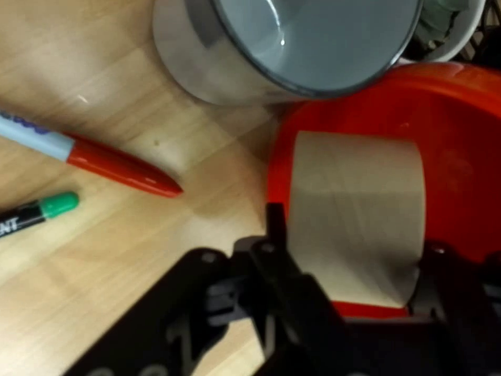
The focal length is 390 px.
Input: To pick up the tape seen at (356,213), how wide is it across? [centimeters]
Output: about 4.3 cm
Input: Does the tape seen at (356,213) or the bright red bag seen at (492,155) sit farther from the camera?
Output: the bright red bag
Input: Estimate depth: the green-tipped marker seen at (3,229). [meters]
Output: about 0.159 m
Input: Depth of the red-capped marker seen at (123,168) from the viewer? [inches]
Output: about 6.9 in
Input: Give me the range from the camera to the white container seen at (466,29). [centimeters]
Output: about 20.2 cm
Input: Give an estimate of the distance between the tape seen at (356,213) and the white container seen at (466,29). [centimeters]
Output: about 14.3 cm
